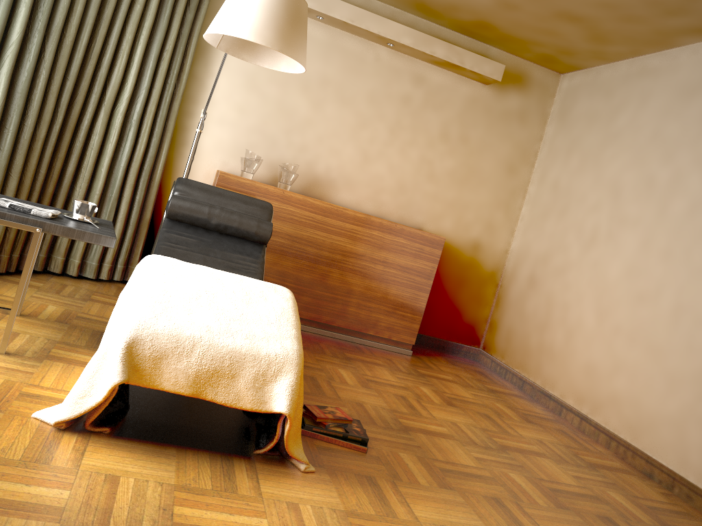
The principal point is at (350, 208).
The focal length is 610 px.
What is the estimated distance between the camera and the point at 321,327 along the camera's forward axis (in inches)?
167

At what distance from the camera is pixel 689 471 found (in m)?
2.95

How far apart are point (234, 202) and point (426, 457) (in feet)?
5.59

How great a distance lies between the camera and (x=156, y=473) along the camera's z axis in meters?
1.75

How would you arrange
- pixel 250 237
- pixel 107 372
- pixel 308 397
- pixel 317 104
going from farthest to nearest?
1. pixel 317 104
2. pixel 250 237
3. pixel 308 397
4. pixel 107 372

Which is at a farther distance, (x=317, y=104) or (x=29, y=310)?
(x=317, y=104)

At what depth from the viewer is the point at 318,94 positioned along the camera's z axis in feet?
14.8

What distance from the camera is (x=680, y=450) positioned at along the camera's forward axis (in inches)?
119

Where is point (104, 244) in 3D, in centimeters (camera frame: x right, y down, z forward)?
(-97, 14, 239)

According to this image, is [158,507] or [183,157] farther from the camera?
[183,157]

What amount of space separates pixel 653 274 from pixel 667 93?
118 centimetres

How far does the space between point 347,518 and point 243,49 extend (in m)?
1.97

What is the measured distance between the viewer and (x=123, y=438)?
6.21ft

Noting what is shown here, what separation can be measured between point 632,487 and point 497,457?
0.72m

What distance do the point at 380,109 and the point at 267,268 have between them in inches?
60.0

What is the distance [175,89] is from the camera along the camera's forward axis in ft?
13.3

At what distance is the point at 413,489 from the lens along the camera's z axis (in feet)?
7.06

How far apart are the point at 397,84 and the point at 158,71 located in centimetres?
179

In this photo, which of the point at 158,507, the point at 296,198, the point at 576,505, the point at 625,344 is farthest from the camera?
the point at 296,198

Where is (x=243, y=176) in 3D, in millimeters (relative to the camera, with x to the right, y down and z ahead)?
(-729, -219, 4114)

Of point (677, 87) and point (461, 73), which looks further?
point (461, 73)

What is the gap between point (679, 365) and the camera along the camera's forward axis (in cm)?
317

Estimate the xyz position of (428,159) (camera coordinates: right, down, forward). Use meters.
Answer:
(0.61, -0.39, 4.79)
